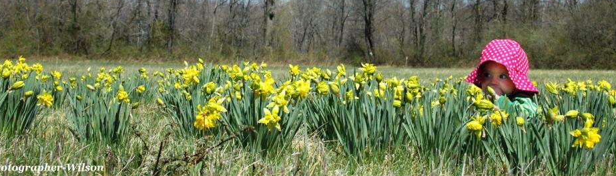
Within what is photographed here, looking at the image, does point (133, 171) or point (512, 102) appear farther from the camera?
point (512, 102)

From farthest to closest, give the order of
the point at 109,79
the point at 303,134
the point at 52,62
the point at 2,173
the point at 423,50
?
the point at 423,50
the point at 52,62
the point at 109,79
the point at 303,134
the point at 2,173

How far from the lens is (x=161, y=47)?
2585 cm

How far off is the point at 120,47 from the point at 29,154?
24.4m

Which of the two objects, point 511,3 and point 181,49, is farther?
point 511,3

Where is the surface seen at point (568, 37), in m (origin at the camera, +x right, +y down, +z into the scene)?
(11.98, -2.33, 23.96)

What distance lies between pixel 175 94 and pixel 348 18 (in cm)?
3871

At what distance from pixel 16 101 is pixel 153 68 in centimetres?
1264

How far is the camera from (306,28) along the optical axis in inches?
1749

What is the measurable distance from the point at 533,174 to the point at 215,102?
3.66 ft

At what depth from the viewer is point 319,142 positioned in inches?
87.2

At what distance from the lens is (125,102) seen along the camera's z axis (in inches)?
86.9

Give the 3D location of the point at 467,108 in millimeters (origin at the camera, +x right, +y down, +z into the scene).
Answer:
(589, 74, 1924)

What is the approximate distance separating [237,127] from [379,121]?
0.56 meters

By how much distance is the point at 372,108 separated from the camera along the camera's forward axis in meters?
2.06

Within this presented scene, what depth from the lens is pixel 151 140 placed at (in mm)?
2129

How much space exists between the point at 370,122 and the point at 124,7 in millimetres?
28321

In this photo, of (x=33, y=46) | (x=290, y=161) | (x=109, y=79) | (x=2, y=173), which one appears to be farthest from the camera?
(x=33, y=46)

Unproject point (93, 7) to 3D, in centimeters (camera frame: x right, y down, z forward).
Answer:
(-1022, -384, 2458)

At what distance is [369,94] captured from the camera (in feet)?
7.43

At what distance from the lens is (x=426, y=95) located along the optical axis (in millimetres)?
2457

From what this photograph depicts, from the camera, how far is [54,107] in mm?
3385

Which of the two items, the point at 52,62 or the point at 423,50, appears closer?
the point at 52,62
